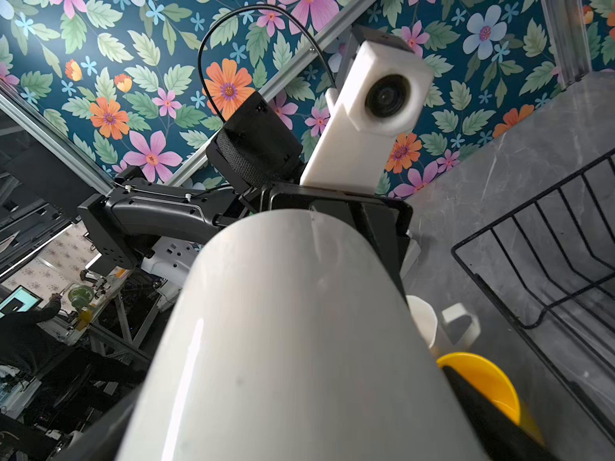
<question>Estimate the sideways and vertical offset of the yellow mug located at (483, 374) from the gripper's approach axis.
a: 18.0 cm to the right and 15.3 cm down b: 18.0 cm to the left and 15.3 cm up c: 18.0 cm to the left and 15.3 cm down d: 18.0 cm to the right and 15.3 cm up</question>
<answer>a</answer>
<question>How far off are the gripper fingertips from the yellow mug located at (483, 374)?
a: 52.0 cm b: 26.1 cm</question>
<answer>b</answer>
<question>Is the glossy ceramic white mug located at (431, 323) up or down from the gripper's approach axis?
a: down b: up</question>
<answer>a</answer>
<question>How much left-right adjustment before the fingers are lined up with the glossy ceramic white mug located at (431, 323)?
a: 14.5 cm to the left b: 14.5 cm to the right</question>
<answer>b</answer>
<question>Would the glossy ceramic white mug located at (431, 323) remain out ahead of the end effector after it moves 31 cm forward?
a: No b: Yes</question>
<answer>a</answer>
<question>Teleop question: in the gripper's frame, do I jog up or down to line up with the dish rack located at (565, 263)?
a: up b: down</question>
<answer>b</answer>
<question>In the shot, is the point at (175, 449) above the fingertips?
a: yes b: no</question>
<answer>b</answer>
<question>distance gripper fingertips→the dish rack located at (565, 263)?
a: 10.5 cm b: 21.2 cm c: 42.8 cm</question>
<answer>c</answer>
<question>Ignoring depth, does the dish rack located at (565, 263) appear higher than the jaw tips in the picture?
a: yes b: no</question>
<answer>a</answer>
